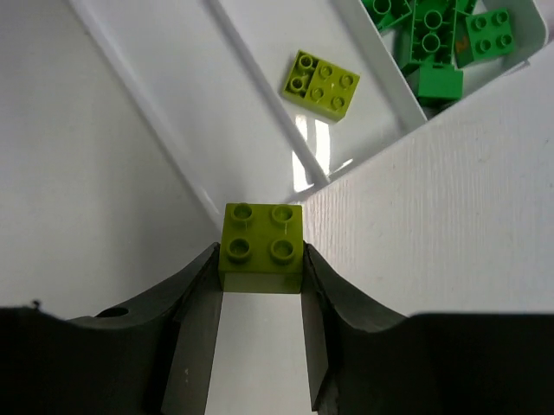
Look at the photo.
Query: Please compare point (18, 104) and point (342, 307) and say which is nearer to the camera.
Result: It looks like point (342, 307) is nearer.
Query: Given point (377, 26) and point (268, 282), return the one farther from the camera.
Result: Point (377, 26), by depth.
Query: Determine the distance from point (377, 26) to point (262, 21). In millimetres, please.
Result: approx 83 mm
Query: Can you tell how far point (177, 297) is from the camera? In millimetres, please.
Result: Close to 86 mm.
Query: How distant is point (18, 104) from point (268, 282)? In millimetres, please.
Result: About 240 mm apart.
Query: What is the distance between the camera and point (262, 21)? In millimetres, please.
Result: It's 247 mm away.
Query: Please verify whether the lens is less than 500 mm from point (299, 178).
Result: yes
